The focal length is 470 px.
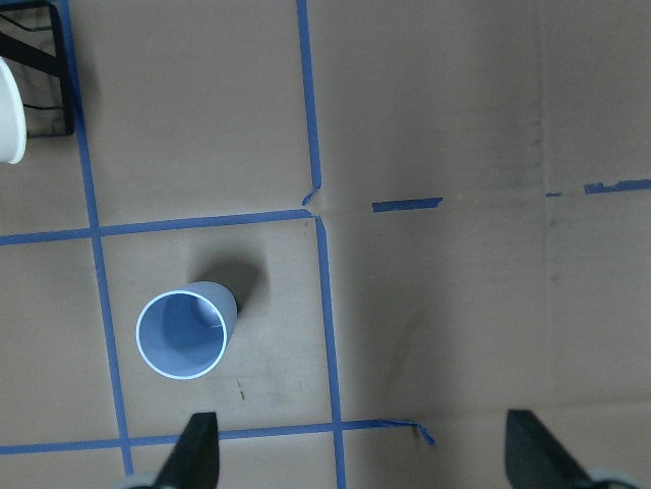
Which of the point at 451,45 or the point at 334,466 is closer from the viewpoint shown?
the point at 451,45

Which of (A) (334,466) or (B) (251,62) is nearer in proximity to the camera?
(B) (251,62)

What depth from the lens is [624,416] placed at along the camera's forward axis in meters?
0.522

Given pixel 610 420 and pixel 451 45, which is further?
pixel 610 420

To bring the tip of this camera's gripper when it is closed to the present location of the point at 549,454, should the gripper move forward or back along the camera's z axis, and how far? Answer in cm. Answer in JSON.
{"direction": "back", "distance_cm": 4.2}

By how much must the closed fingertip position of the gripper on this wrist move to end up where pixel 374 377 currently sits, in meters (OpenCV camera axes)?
(0.038, 0.089, 0.359)

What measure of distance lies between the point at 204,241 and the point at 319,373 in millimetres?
190

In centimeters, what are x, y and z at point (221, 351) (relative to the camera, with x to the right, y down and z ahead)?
(-9.5, 9.5, 41.3)

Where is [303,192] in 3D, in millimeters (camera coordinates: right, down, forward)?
(-28, -54, 495)

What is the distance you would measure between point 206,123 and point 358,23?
184 mm

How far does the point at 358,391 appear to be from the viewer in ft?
1.710

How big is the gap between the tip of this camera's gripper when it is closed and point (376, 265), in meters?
0.347

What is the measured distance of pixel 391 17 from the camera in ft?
1.550

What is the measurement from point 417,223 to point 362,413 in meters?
0.219

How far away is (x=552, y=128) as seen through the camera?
48.4cm

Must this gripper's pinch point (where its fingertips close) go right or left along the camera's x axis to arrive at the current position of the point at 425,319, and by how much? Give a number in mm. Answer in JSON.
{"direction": "right", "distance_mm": 92}

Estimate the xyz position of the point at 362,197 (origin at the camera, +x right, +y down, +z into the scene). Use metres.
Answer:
(0.034, -0.049, 0.495)

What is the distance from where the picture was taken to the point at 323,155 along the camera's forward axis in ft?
1.608

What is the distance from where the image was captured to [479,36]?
0.474m

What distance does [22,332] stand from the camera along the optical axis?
51.6 centimetres

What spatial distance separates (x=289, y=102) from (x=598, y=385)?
17.89 inches

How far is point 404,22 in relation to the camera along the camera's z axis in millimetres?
473

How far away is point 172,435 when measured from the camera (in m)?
0.530

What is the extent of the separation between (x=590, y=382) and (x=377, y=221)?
0.970 ft

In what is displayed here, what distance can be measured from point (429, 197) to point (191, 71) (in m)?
0.277
